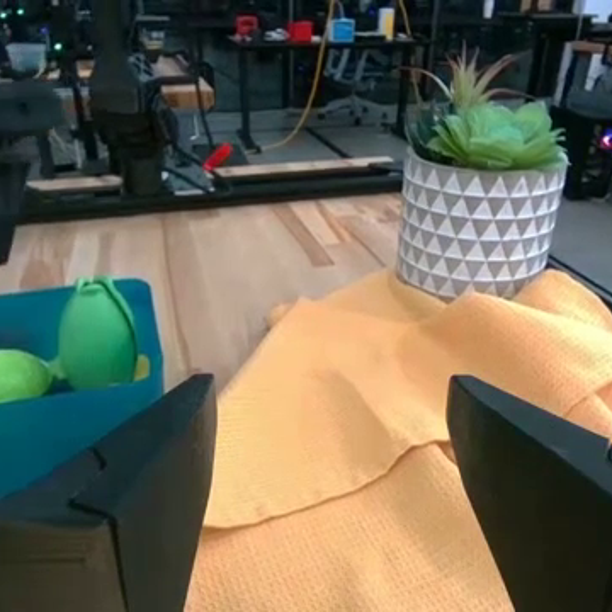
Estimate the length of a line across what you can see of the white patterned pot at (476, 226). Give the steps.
True size: about 12.1 cm
Opposite edges: (401, 222), (552, 236)
Apparent size = sqrt((552 - 401)^2 + (236 - 222)^2) = 152 px
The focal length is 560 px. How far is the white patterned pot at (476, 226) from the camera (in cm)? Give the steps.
Depth = focal length * true size / apparent size = 560 * 12.1 / 152 = 44.6 cm
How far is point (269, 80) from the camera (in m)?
4.626
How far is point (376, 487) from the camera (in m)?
0.307
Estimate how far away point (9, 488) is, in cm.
28.6
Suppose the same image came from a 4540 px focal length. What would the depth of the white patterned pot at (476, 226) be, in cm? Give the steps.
Depth = focal length * true size / apparent size = 4540 * 12.1 / 152 = 361.4 cm
